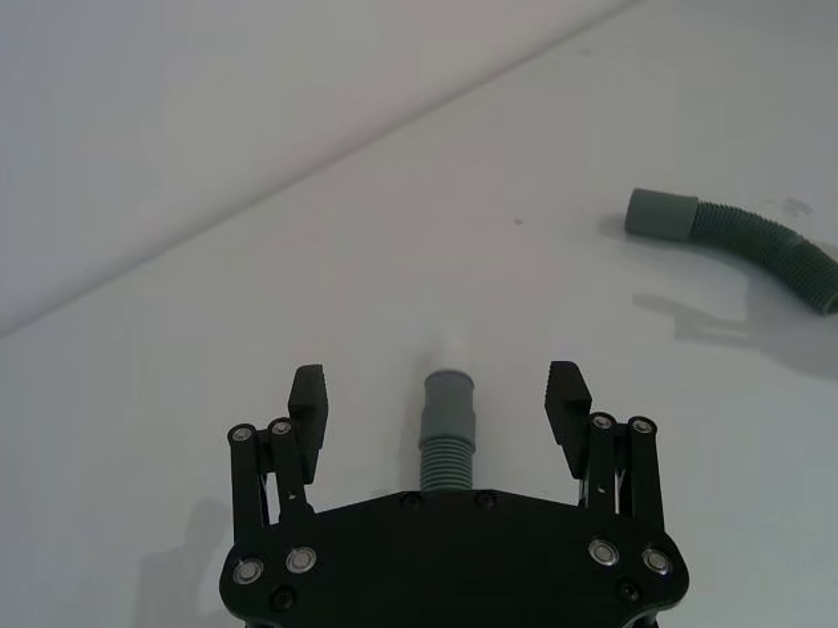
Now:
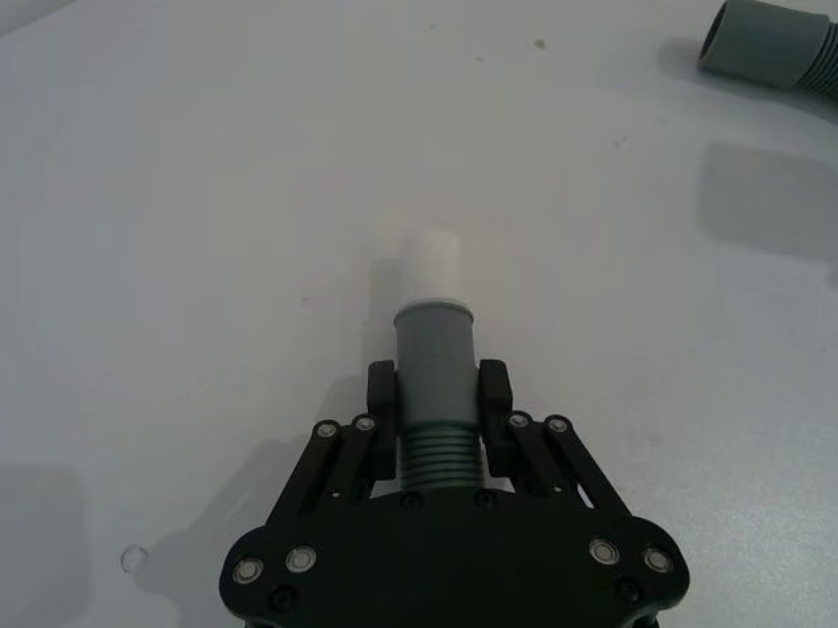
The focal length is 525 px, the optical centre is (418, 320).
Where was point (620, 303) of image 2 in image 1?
hidden
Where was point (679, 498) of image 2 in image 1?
hidden
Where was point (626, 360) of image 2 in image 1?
hidden
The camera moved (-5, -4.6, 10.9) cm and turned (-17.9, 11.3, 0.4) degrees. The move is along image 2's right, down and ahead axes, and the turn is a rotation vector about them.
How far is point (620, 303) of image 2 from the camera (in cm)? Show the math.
Match in image 1: hidden, so can't triangulate
Depth ≈ 18.5 cm
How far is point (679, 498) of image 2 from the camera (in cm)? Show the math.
Match in image 1: hidden, so can't triangulate
Depth ≈ 15.7 cm
